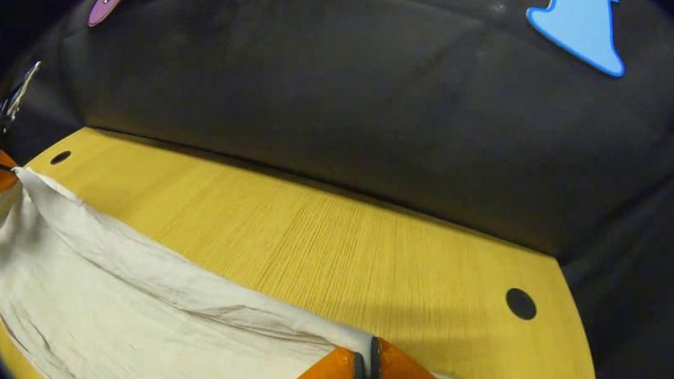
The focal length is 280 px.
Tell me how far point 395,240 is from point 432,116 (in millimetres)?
177

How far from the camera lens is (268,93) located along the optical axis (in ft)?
0.943

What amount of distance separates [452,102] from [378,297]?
240mm

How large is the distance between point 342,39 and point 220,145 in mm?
226

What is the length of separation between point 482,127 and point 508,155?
0.181ft

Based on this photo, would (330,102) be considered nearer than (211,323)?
No

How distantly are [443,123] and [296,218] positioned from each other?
0.211 meters

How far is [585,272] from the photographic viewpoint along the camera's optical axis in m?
0.345

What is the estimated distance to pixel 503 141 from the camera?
0.852ft

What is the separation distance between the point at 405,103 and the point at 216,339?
30.0cm

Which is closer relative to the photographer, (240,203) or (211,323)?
(211,323)

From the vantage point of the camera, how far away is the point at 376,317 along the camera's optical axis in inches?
8.73

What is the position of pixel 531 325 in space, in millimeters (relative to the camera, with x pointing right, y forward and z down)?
(244, 229, 185)

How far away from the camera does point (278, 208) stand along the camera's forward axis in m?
0.333

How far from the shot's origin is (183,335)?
0.155 meters

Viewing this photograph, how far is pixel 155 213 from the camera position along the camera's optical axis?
0.895 ft

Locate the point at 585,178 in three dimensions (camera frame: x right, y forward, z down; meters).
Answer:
(0.336, 0.252, -0.037)

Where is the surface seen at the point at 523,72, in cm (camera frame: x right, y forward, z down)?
(18.0, 20.1, -14.7)

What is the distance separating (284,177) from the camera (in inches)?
15.59

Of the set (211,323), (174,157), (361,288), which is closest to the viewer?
(211,323)

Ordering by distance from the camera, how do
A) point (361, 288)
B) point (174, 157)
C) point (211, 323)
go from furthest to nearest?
point (174, 157) > point (361, 288) > point (211, 323)

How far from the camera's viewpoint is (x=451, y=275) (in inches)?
11.41
